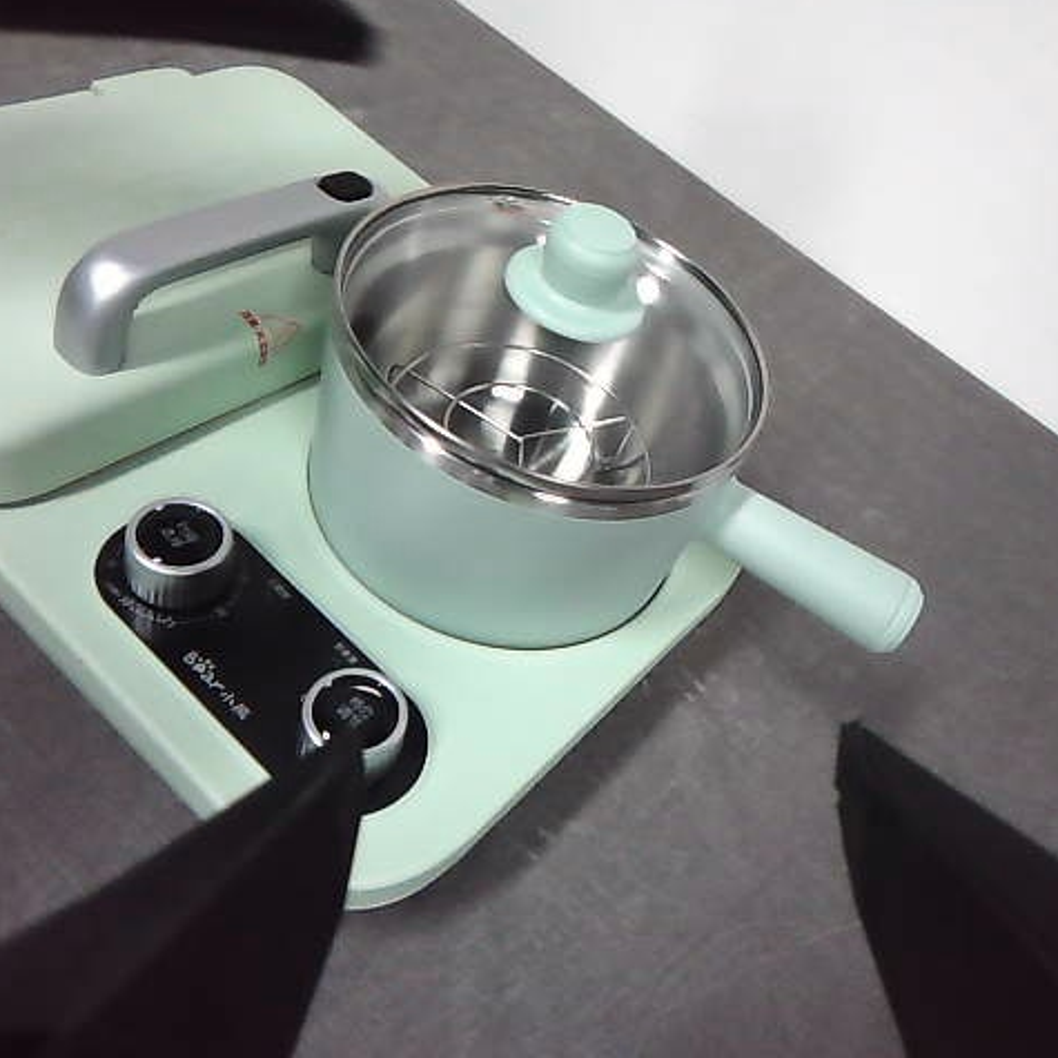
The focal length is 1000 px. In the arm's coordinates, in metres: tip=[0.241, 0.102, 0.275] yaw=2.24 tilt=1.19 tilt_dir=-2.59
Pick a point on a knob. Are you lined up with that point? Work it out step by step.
Knob: at (177, 540)
Going straight down, the gripper lands: below the picture
Gap right in the picture ≈ -0.096 m
Gap up in the picture ≈ 0.168 m
Picture right, in the arm's axes = (cos(yaw), sin(yaw)) = (cos(2.24), sin(2.24)) = (-0.620, 0.784)
Picture up, in the arm's axes = (-sin(yaw), cos(yaw)) = (-0.784, -0.620)
Move = gap right × picture right + gap up × picture up = -0.096 × (-0.620, 0.784) + 0.168 × (-0.784, -0.620) = (-0.072, -0.179) m
New position = tip + move = (0.241, 0.102) + (-0.072, -0.179) = (0.169, -0.077) m
Distance to move = √((-0.072)² + (-0.179)²) = 0.193 m
Lined up (within 0.02 m)? 0.193 ≥ 0.02, so no
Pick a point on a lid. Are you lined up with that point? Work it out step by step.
Lid: at (589, 339)
Going straight down, the gripper lands: below the picture
Gap right in the picture ≈ 0.020 m
Gap up in the picture ≈ 0.210 m
Picture right, in the arm's axes = (cos(yaw), sin(yaw)) = (cos(2.24), sin(2.24)) = (-0.620, 0.784)
Picture up, in the arm's axes = (-sin(yaw), cos(yaw)) = (-0.784, -0.620)
Move = gap right × picture right + gap up × picture up = 0.020 × (-0.620, 0.784) + 0.210 × (-0.784, -0.620) = (-0.177, -0.115) m
New position = tip + move = (0.241, 0.102) + (-0.177, -0.115) = (0.064, -0.013) m
Distance to move = √((-0.177)² + (-0.115)²) = 0.211 m
Lined up (within 0.02 m)? 0.211 ≥ 0.02, so no
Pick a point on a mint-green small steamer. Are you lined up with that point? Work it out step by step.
Mint-green small steamer: at (544, 388)
Going straight down, the gripper lands: below the picture
Gap right in the picture ≈ 0.018 m
Gap up in the picture ≈ 0.260 m
Picture right, in the arm's axes = (cos(yaw), sin(yaw)) = (cos(2.24), sin(2.24)) = (-0.620, 0.784)
Picture up, in the arm's axes = (-sin(yaw), cos(yaw)) = (-0.784, -0.620)
Move = gap right × picture right + gap up × picture up = 0.018 × (-0.620, 0.784) + 0.260 × (-0.784, -0.620) = (-0.215, -0.147) m
New position = tip + move = (0.241, 0.102) + (-0.215, -0.147) = (0.026, -0.045) m
Distance to move = √((-0.215)² + (-0.147)²) = 0.260 m
Lined up (within 0.02 m)? 0.260 ≥ 0.02, so no
